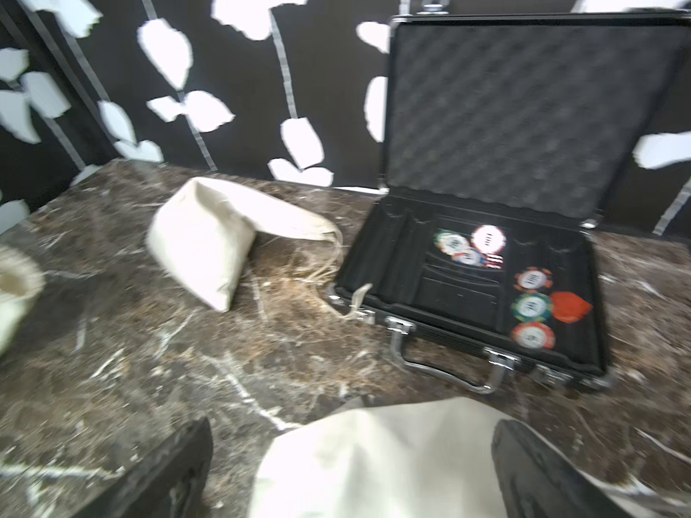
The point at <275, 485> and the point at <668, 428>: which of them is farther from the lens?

the point at <668, 428>

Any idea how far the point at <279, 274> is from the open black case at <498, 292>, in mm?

296 millimeters

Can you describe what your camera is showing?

An open black case holding a few round chips sits on a brown marbled surface with cream cloth items around it, in front of a dark wall with a pale leaf pattern.

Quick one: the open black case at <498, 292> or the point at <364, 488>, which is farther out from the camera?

the open black case at <498, 292>

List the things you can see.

Open case, round chips, red-orange object, cream cloth items, gripper fingers

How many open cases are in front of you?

Just one

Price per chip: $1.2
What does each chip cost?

Each chip costs $1.2.

